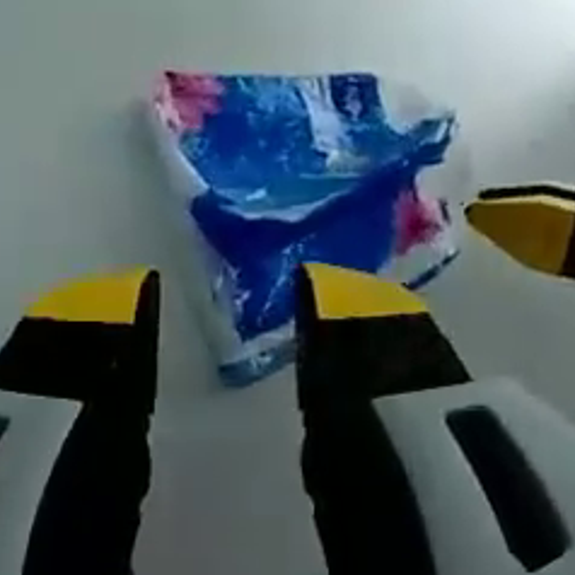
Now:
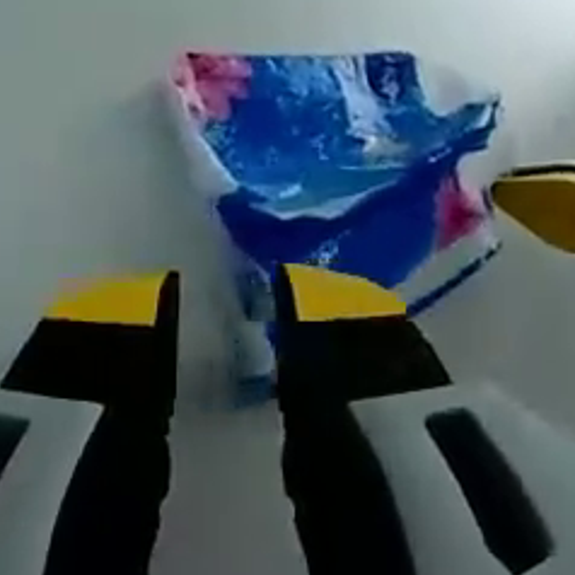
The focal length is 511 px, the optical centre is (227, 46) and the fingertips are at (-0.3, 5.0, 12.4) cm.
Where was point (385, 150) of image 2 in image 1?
[346, 163]
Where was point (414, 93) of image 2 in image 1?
[376, 111]
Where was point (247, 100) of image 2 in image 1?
[219, 115]
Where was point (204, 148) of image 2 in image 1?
[180, 159]
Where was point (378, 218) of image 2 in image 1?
[341, 223]
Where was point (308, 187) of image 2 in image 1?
[272, 192]
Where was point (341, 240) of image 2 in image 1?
[306, 242]
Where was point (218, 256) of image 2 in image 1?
[193, 255]
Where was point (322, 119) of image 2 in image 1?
[288, 134]
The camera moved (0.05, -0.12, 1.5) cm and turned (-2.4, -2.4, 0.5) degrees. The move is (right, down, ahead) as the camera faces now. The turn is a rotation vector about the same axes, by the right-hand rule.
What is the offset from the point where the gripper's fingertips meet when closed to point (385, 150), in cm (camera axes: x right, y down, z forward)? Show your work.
Same point in image 1: (346, 163)
Lens distortion: too large to triangulate
Estimated depth ≈ 17.6 cm
Right of the camera ≈ 5.7 cm
Down from the camera ≈ 3.8 cm
From the fingertips = (right, down, depth) − fingertips = (5.7, 3.8, 17.6) − (-0.3, 5.0, 12.4) = (6.0, -1.2, 5.2) cm
Would the fingertips close on that exact spot? no
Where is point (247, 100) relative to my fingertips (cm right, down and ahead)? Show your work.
Same point in image 1: (219, 115)
Lens distortion: small
Without the rotation = (219, 115) rotated by (2.4, 2.4, -0.5) degrees = (241, 93)
Parallax in y = 93 − 100 = -7 px, too small to triangulate
Estimated depth ≈ 17.2 cm
Right of the camera = (x − centre x) × depth / focal length = (247 − 227) × 17.2 / 511 = 0.7 cm
Down from the camera = (y − centre y) × depth / focal length = (100 − 46) × 17.2 / 511 = 1.8 cm
From the fingertips = (right, down, depth) − fingertips = (0.7, 1.8, 17.2) − (-0.3, 5.0, 12.4) = (1.0, -3.2, 4.8) cm
Would the fingertips close on that exact spot? no
